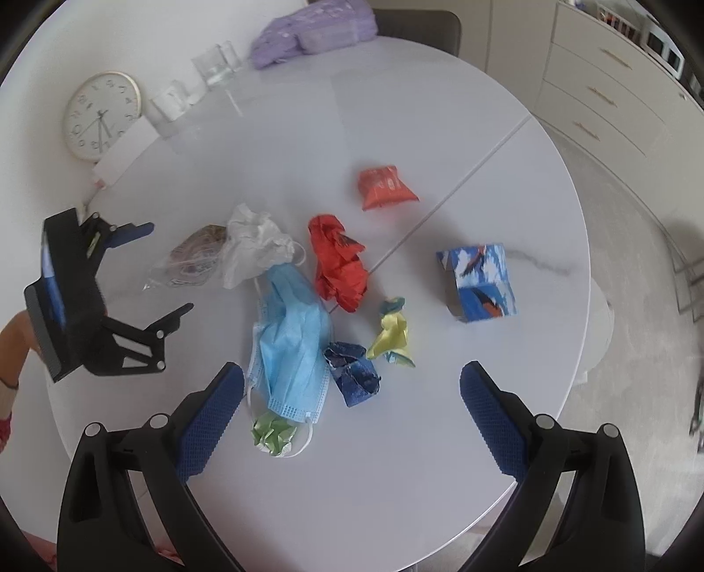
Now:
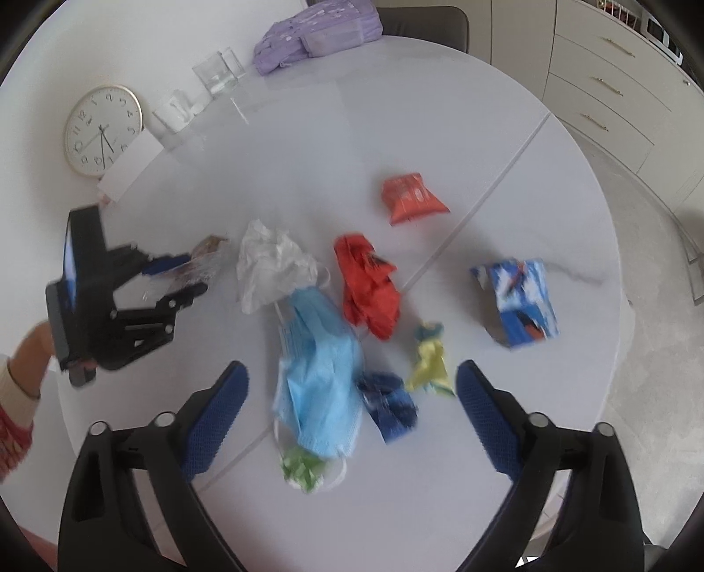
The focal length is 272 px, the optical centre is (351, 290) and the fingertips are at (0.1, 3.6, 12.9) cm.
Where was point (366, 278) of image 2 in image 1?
[336, 255]
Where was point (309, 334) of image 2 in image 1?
[282, 303]
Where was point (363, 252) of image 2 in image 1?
[334, 231]
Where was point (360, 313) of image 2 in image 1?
[330, 288]
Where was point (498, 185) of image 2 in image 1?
[469, 179]
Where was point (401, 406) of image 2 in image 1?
[364, 374]
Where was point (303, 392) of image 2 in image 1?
[274, 356]
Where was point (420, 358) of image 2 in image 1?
[382, 329]
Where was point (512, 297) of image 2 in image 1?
[471, 276]
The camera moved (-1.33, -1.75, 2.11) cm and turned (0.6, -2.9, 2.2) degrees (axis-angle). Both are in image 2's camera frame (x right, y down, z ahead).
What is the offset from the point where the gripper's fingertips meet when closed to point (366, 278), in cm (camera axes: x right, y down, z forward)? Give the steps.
Same point in image 1: (336, 255)
Lens distortion: small
With the camera's turn undone = (336, 255) rotated by (-0.6, 2.9, -2.2) degrees = (349, 258)
Disparity in y = 258 - 278 = -20 px
Pixels from centre = 258 - 290 = -32 px
Depth = (focal length · move down - pixels from centre · move ahead) / disparity = (272 · (-1.75) - (-32) · 2.11) / (-20) = (-476 - (-67.52)) / (-20) = -408.48 / (-20) = 20.4 cm
Right of the camera = (x - centre x) · depth / focal length = (366 - 351) · 20.4 / 272 = 1.1 cm
Down from the camera = (y - centre y) · depth / focal length = (278 - 290) · 20.4 / 272 = -0.9 cm
Offset = (right, down, depth) - fingertips = (1.1, -0.9, 20.4) - (0.1, 3.6, 12.9) = (1.0, -4.5, 7.5) cm
Would the fingertips close on that exact spot? no
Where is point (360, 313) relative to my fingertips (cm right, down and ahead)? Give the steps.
Same point in image 1: (330, 288)
Lens distortion: small
With the camera's turn undone = (330, 288) rotated by (-0.6, 2.9, -2.2) degrees = (344, 291)
Disparity in y = 291 - 313 = -22 px
Pixels from centre = 291 - 290 = 1 px
Depth = (focal length · move down - pixels from centre · move ahead) / disparity = (272 · (-1.75) - 1 · 2.11) / (-22) = (-476 - 2.11) / (-22) = -478.11 / (-22) = 21.7 cm
Right of the camera = (x - centre x) · depth / focal length = (360 - 351) · 21.7 / 272 = 0.7 cm
Down from the camera = (y - centre y) · depth / focal length = (313 - 290) · 21.7 / 272 = 1.8 cm
Offset = (right, down, depth) - fingertips = (0.7, 1.8, 21.7) - (0.1, 3.6, 12.9) = (0.6, -1.8, 8.8) cm
Would the fingertips close on that exact spot? no
